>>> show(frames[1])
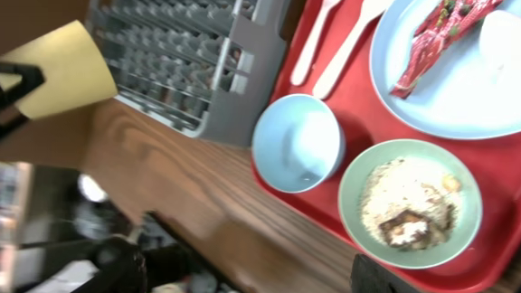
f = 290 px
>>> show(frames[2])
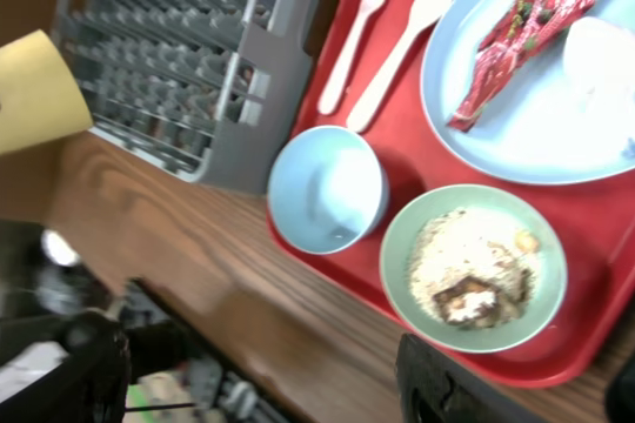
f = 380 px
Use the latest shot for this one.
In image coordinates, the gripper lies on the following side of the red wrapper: left.
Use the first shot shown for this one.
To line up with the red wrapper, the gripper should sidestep right.
